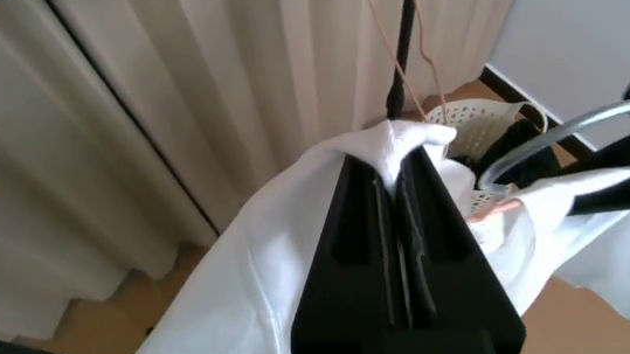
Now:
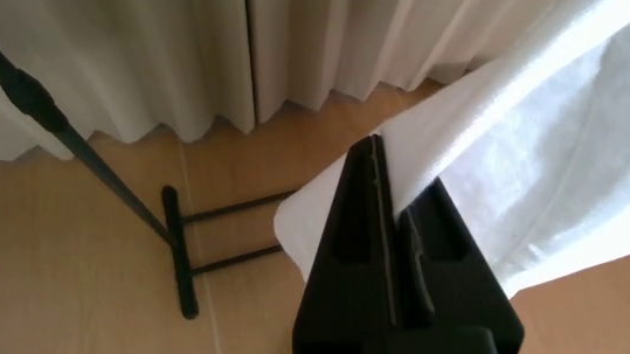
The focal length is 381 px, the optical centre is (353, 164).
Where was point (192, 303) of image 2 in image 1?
out of view
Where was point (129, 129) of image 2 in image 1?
[100, 288]
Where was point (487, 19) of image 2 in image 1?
[385, 71]
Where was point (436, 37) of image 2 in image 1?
[346, 103]
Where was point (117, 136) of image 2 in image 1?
[91, 298]
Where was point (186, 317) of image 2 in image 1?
out of view
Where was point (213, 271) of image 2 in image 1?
out of view
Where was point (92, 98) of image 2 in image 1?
[52, 277]
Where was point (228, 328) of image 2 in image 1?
out of view
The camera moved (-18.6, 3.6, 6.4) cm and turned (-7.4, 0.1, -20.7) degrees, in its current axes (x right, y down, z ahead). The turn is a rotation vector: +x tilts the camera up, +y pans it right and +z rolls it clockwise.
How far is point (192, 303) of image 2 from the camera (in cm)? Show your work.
Match in image 1: out of view, so can't triangulate
Estimated depth ≈ 108.1 cm
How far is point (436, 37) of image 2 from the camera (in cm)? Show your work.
Match in image 1: (346, 103)
Lens distortion: small
Without the rotation = (346, 103) rotated by (7.4, -0.1, 20.7) degrees = (377, 54)
Disparity in x = 377 - 436 = -59 px
Pixels from centre = 377 - 353 = 24 px
Depth = (focal length * move right - pixels from centre * move ahead) / disparity = (381 * (-18.6) - 24 * 6.4) / (-59) = (-7086.6 - 153.6) / (-59) = -7240.2 / (-59) = 122.7 cm
